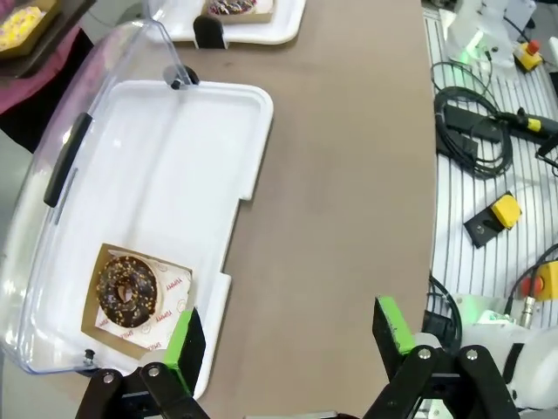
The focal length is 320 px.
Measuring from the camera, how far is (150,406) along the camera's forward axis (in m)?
0.088

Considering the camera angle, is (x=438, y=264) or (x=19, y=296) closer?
(x=19, y=296)

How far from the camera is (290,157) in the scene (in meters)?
0.444

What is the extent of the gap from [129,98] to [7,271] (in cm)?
37.1

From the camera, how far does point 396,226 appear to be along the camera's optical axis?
16.04 inches

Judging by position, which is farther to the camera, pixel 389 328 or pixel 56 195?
pixel 56 195

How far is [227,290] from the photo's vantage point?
1.220 feet

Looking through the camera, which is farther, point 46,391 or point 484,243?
point 484,243

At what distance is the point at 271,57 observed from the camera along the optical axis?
505 millimetres

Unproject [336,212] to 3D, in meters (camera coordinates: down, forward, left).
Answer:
(-0.002, 0.416, -0.078)

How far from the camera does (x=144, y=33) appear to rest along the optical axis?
1.014 feet

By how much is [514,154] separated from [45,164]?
0.856 meters

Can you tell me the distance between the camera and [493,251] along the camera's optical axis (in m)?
0.521

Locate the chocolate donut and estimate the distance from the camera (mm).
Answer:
(125, 291), 367 mm

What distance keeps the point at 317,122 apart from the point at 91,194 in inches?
14.65

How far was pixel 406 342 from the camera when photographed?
101 mm

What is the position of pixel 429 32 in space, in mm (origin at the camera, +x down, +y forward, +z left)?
(-509, 715, -425)

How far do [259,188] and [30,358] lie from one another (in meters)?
0.353
